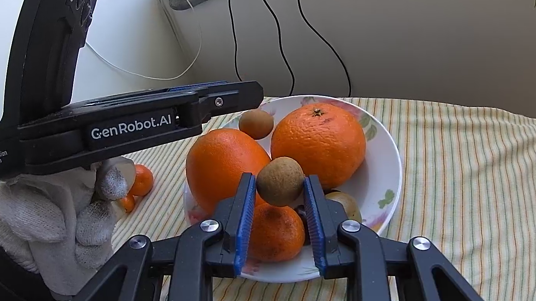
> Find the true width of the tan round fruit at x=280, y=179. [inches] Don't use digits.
one inch
